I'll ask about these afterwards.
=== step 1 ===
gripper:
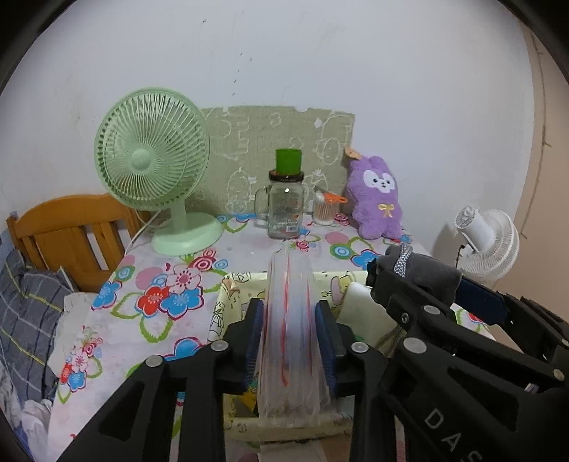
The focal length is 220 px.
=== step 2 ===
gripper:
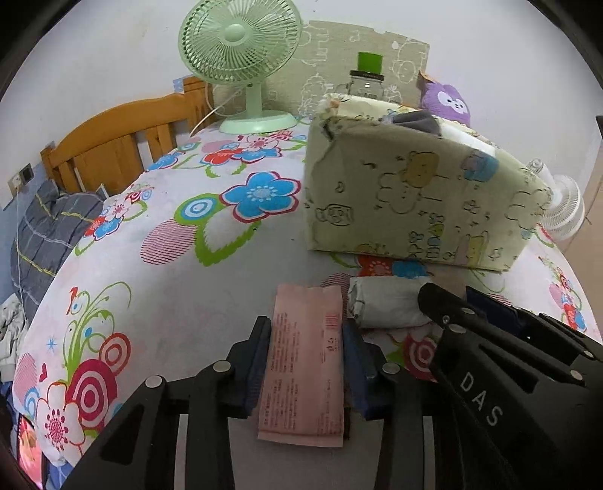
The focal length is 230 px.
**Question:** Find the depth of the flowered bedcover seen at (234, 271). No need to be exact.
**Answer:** Roughly 159mm.

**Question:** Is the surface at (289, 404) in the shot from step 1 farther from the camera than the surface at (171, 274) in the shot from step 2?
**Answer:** No.

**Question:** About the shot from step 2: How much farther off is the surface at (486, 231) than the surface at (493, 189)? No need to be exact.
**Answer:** Roughly 26mm.

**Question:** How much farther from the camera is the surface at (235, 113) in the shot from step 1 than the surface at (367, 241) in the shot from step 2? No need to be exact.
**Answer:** 283mm.

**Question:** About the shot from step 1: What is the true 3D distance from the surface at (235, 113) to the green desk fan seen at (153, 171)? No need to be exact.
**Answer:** Roughly 270mm.

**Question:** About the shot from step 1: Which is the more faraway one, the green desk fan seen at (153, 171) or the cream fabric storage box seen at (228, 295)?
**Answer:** The green desk fan.

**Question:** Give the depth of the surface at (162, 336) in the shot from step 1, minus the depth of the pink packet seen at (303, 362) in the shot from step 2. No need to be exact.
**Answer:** 145mm.

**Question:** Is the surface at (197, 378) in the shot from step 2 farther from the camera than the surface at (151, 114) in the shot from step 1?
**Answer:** No.

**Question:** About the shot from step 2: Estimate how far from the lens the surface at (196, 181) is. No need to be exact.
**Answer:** Roughly 253mm.

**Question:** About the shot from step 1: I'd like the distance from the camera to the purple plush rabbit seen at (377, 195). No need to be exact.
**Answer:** Roughly 468mm.

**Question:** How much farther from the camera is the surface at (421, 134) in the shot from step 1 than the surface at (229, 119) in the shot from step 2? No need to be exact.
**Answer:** 78mm.

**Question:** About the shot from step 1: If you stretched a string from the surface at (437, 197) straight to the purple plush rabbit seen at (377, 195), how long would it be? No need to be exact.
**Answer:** Roughly 356mm.

